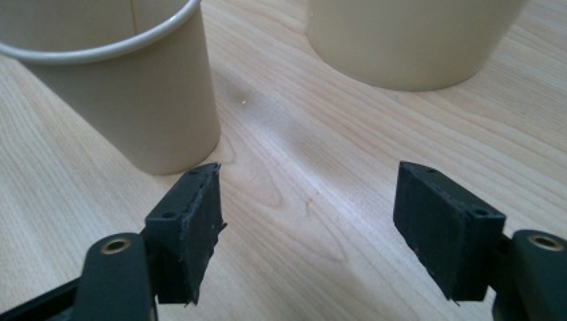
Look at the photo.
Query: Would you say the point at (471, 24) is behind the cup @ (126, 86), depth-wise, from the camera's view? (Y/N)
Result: Y
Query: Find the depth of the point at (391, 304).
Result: 12.0 centimeters
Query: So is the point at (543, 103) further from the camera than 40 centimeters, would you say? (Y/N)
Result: N
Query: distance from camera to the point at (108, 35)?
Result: 13.7 centimeters
